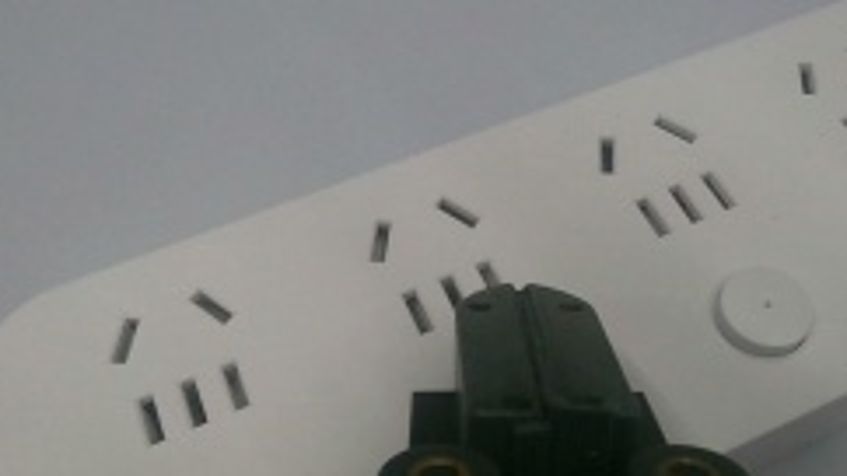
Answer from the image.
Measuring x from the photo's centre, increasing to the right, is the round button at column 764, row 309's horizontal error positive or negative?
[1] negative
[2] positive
2
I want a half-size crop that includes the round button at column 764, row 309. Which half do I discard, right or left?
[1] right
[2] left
2
